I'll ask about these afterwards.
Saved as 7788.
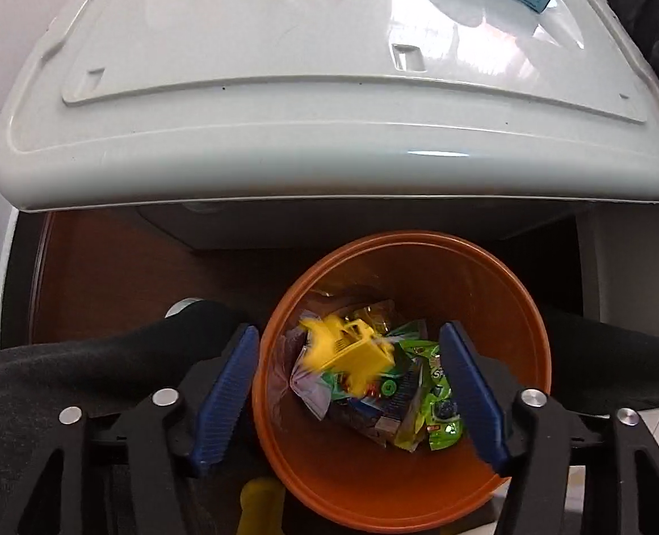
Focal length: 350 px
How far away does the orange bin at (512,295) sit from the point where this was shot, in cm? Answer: 25.7 centimetres.
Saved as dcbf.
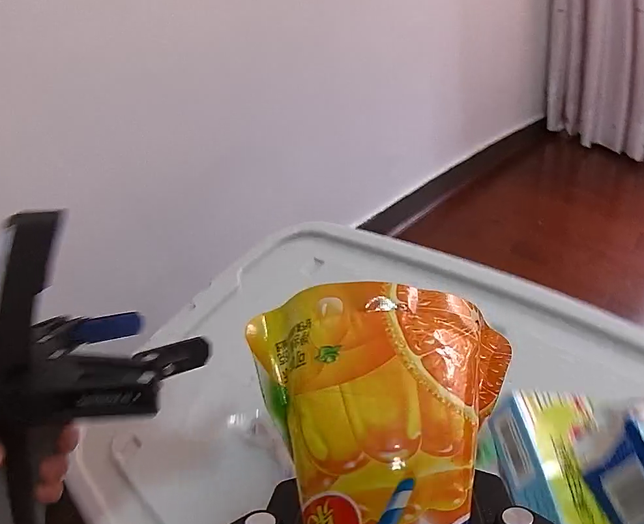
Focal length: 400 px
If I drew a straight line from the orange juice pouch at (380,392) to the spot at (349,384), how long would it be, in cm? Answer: 0.6 centimetres.
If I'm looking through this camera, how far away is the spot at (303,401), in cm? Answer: 7.6 centimetres.
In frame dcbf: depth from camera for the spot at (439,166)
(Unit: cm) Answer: 118.7 centimetres.
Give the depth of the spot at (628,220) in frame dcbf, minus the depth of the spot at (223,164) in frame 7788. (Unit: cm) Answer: 84.5 centimetres.
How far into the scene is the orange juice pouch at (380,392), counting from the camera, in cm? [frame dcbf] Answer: 7.2 centimetres.
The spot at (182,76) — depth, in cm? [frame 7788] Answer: 18.3 centimetres.
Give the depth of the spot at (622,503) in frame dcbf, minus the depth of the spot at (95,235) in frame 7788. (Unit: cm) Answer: -39.0 centimetres.
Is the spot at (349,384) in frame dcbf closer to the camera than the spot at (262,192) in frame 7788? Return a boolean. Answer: True
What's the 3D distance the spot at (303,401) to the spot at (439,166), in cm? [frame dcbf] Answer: 121.3 centimetres.
